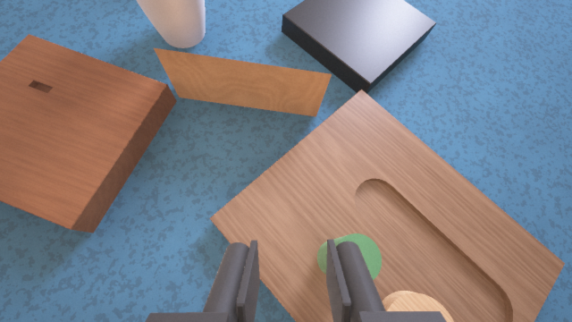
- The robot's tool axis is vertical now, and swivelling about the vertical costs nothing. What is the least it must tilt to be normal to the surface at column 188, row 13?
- Approx. 83°
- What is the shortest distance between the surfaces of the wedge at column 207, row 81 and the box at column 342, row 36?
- Approx. 1.0 inches
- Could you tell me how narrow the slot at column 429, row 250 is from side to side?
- Approx. 1.4 inches
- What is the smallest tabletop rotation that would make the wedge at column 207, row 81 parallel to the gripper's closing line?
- Approx. 7°
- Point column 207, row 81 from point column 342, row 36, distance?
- Approx. 5.4 inches
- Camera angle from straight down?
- Approx. 21°
